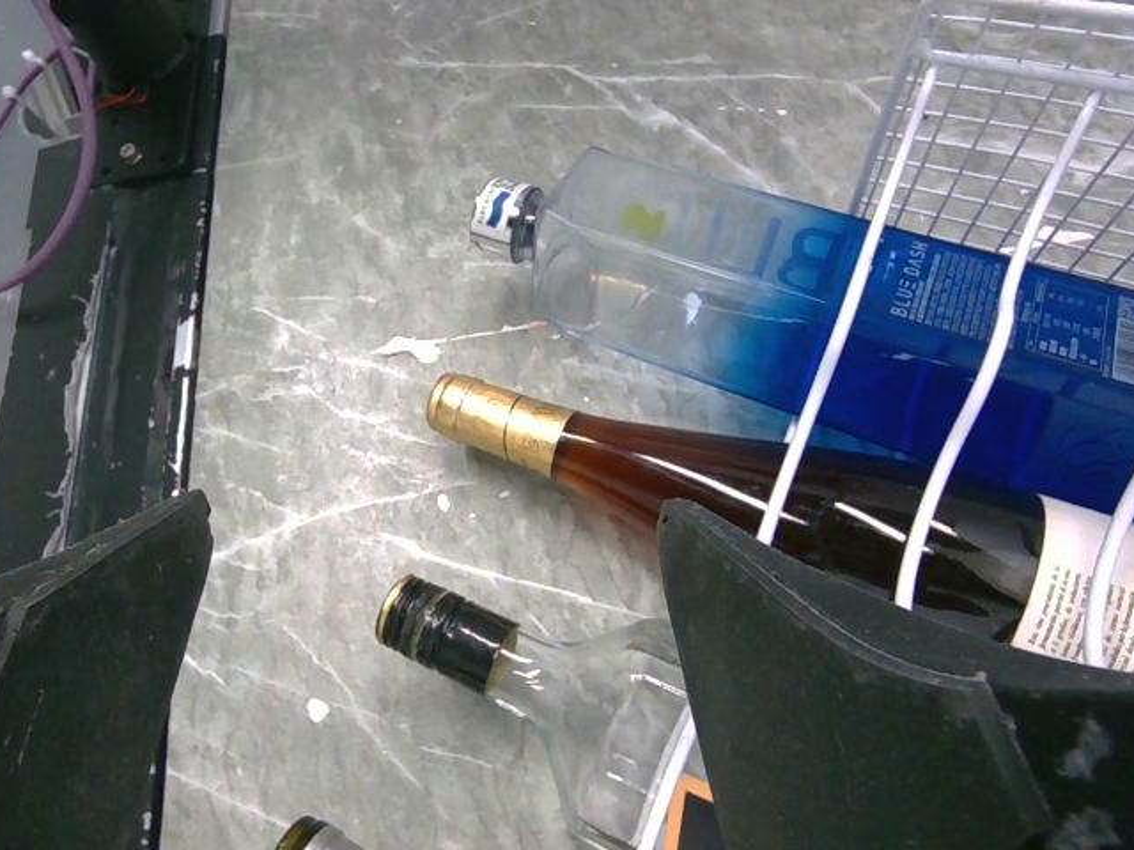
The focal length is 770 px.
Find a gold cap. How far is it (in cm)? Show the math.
Position in the image: (489, 417)
Endpoints: (484, 450), (506, 390)
Span in pixels = √((506 - 484)² + (450 - 390)²) = 64 px
Physical span ≈ 2.7 cm
Distance = focal length × physical span / span in pixels = 770 × 2.7 / 64 = 32.5 cm
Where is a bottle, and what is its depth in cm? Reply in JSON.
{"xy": [592, 691], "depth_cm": 24.4}
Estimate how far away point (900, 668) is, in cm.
6.8
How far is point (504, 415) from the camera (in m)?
0.319
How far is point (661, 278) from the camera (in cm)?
29.4
